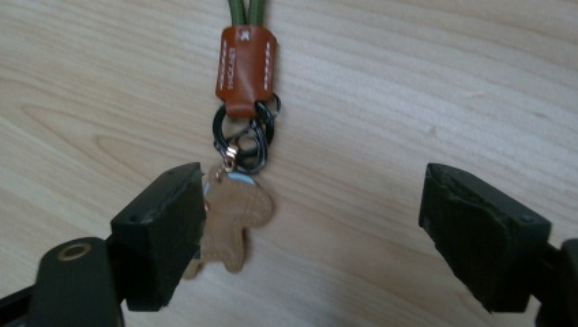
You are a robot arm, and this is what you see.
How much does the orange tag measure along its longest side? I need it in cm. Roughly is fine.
4
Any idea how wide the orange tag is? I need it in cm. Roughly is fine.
2
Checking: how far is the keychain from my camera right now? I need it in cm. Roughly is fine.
13
